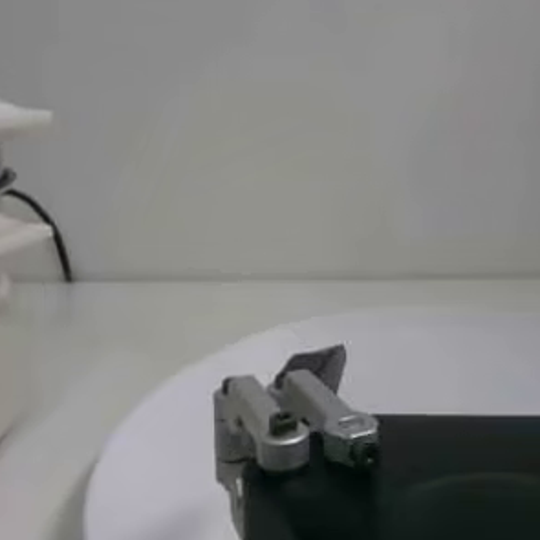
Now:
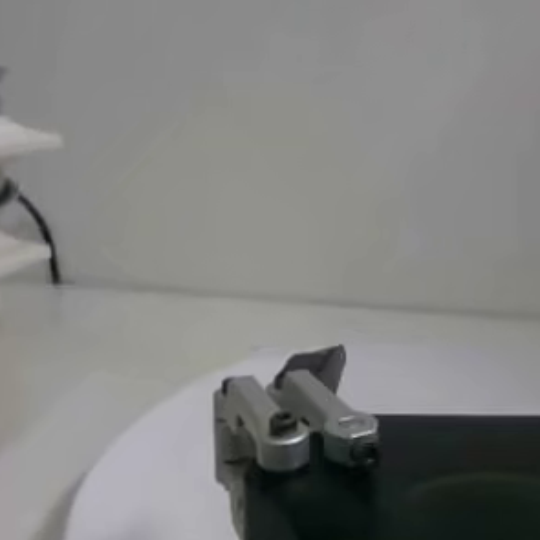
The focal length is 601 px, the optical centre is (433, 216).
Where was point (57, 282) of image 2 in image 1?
[69, 281]
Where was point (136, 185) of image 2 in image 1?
[138, 175]
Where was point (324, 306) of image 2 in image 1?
[336, 280]
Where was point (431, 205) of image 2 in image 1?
[433, 170]
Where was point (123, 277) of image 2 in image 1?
[134, 268]
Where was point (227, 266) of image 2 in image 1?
[236, 248]
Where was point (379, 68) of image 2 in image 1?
[370, 35]
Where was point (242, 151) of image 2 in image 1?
[240, 130]
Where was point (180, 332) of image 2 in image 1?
[194, 314]
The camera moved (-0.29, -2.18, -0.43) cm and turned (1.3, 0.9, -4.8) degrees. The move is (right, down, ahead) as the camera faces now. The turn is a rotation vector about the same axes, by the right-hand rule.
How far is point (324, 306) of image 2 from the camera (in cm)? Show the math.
In image 1: (336, 280)
Lens distortion: small
Corrected for the turn = (336, 280) rotated by (-1.3, -0.9, 4.8) degrees = (320, 285)
Shift in y = 285 - 306 = -21 px
Pixels from centre = 285 - 216 = 69 px
Depth = (focal length × move down - pixels from centre × move ahead) / shift = (601 × (-2.18) - 69 × (-0.43)) / (-21) = (-1310.18 - (-29.67)) / (-21) = -1280.51 / (-21) = 61.0 cm
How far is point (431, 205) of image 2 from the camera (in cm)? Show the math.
In image 1: (433, 170)
Lens distortion: small
Corrected for the turn = (433, 170) rotated by (-1.3, -0.9, 4.8) degrees = (427, 183)
Shift in y = 183 - 205 = -22 px
Pixels from centre = 183 - 216 = -33 px
Depth = (focal length × move down - pixels from centre × move ahead) / shift = (601 × (-2.18) - (-33) × (-0.43)) / (-22) = (-1310.18 - 14.19) / (-22) = -1324.37 / (-22) = 60.2 cm
